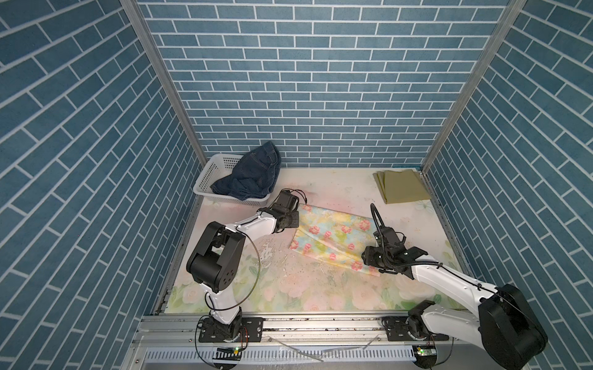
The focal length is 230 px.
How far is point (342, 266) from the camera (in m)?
0.881
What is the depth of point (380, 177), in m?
1.180
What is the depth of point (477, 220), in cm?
89.6
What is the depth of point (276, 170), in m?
1.050
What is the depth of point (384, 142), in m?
1.155
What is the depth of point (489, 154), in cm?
83.6
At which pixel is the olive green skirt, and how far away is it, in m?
(407, 185), 1.132 m
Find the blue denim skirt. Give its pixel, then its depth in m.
(257, 173), 1.165 m
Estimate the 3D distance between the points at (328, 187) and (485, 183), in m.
0.640
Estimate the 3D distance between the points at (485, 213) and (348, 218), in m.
0.514
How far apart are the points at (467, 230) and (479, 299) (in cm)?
60.5
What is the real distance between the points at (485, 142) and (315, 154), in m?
0.725
